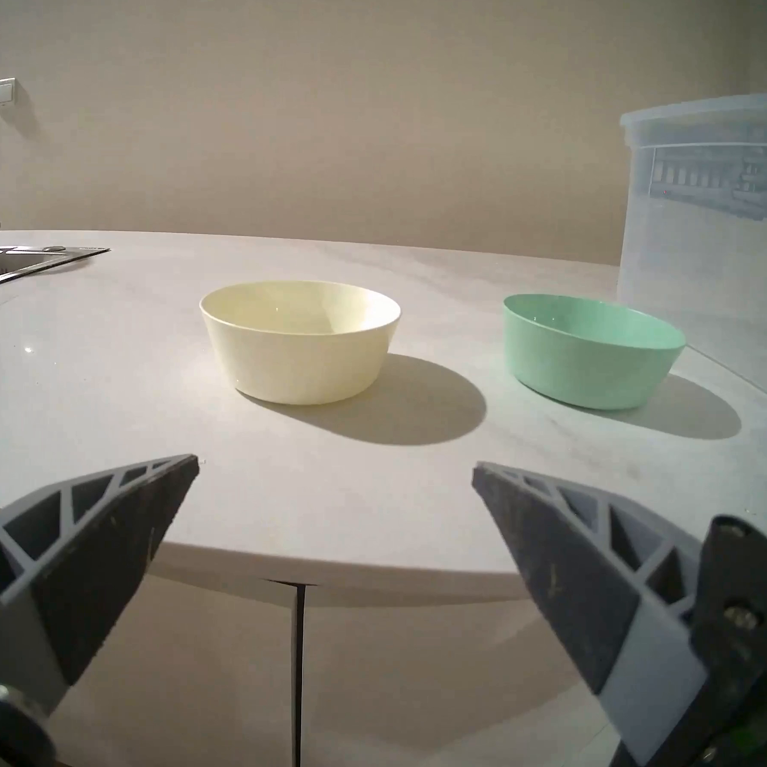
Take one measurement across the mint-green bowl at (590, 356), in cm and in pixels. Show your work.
Actual span ≈ 9.8 cm
Edges: (503, 336), (669, 370)
Span in the image = √((669 - 503)² + (370 - 336)²) = 169 px
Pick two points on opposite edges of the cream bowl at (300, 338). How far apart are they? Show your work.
Actual span ≈ 9.6 cm
Edges: (211, 341), (389, 344)
Span in the image = √((389 - 211)² + (344 - 341)²) = 178 px
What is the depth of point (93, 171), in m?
1.114
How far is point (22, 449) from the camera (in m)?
0.171
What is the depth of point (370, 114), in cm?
105.8
